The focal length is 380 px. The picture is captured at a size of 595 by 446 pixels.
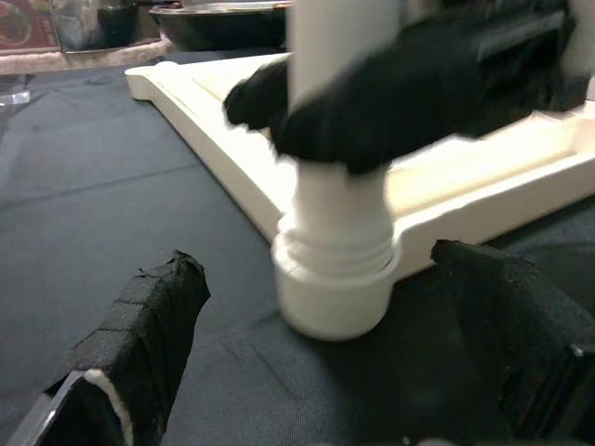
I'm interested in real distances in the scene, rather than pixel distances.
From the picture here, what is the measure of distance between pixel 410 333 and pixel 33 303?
19.8 centimetres

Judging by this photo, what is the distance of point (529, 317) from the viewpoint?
68 millimetres

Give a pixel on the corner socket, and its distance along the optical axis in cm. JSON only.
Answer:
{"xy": [333, 279], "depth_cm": 15.7}

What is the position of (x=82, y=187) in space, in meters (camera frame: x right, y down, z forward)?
(-0.184, -0.031, 0.312)

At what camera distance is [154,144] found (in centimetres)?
39.1

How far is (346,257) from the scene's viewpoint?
0.497 ft

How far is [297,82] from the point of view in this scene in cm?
12.3

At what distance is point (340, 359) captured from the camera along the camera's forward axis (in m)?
0.170

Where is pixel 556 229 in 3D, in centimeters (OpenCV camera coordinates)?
(17.0, 0.4, 24.7)

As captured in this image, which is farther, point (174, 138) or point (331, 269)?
point (174, 138)

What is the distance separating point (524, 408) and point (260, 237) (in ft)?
0.632

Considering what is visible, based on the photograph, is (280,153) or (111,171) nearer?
(280,153)

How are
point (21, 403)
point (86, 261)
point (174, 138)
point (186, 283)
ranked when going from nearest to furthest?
point (186, 283), point (21, 403), point (86, 261), point (174, 138)

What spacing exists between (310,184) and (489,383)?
0.088 metres

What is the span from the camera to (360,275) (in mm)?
156

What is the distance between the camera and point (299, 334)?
0.181m

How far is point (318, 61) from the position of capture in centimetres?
11.4

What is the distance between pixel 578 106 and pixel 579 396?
95 millimetres
